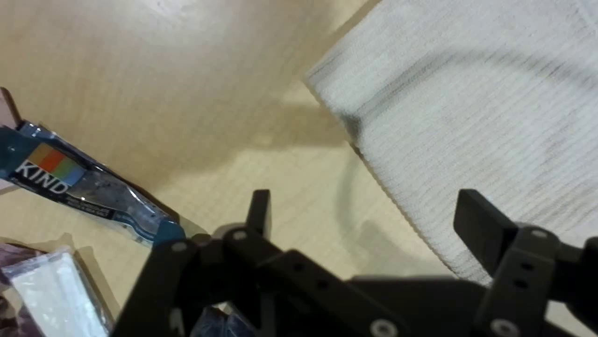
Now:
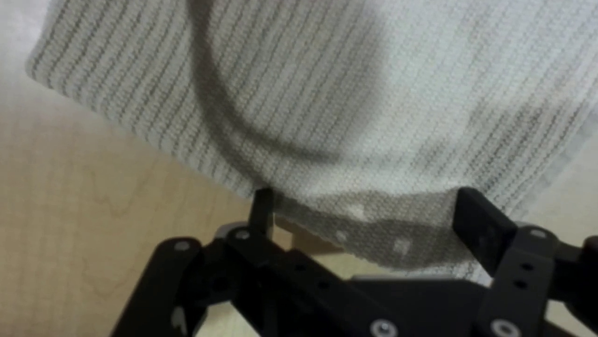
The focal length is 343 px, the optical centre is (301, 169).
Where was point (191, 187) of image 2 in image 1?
[350, 168]
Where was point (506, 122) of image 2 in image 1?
[547, 202]
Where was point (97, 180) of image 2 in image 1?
[297, 142]
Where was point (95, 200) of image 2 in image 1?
[289, 153]
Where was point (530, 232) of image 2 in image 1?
on the gripper
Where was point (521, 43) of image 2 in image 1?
[572, 164]
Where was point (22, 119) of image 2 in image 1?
[272, 90]
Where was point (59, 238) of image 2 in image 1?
[256, 166]
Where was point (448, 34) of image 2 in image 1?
[536, 144]
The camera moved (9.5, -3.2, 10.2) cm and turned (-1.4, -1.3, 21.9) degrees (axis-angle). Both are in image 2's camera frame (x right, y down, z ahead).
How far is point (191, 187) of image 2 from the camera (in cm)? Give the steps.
Match in image 1: (350, 168)
Lens distortion: small
With the camera's turn undone = (350, 168) rotated by (1.4, 1.3, -21.9) degrees = (352, 140)
Disparity in x = 352 - 191 = 161 px
Pixels from centre = 352 - 301 = 51 px
Depth = (focal length * move right - pixels from centre * move ahead) / disparity = (343 * 9.5 - 51 * 10.2) / 161 = (3258.5 - 520.2) / 161 = 2738.3 / 161 = 17.0 cm
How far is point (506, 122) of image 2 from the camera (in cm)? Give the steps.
Match in image 1: (547, 202)
Lens distortion: small
With the camera's turn undone = (547, 202) rotated by (1.4, 1.3, -21.9) degrees = (552, 97)
Disparity in x = 552 - 506 = 46 px
Pixels from centre = 552 - 301 = 251 px
Depth = (focal length * move right - pixels from centre * move ahead) / disparity = (343 * 9.5 - 251 * 10.2) / 46 = (3258.5 - 2560.2) / 46 = 698.3 / 46 = 15.2 cm
